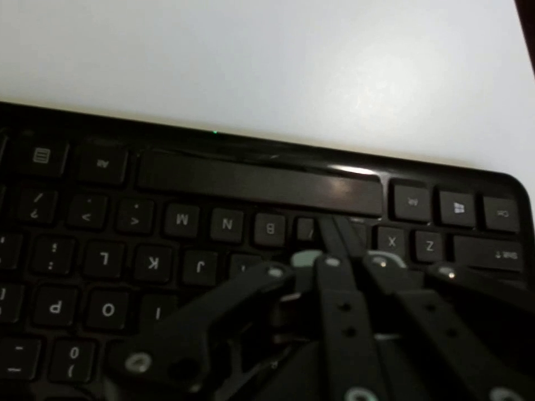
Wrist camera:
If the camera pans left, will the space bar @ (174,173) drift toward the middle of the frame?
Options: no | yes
yes
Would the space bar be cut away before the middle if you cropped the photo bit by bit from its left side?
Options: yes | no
yes
